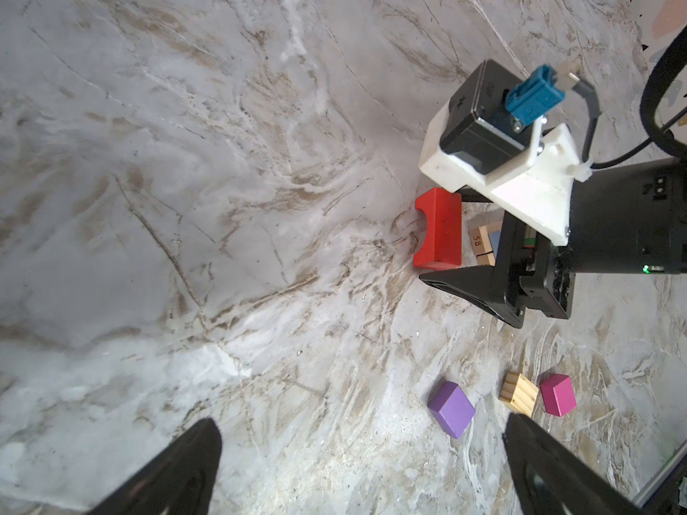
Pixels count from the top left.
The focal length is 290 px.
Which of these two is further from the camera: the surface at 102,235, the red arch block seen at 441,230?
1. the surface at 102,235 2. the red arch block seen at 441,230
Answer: 2
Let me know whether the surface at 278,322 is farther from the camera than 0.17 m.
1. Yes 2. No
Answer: 1
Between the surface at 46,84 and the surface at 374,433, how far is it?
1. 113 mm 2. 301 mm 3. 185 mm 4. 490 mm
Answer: 2
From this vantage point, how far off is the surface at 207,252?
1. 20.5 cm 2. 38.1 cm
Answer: 1
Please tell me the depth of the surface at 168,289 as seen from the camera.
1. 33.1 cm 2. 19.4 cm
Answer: 2
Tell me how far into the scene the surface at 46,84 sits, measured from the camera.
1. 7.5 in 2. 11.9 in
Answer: 1
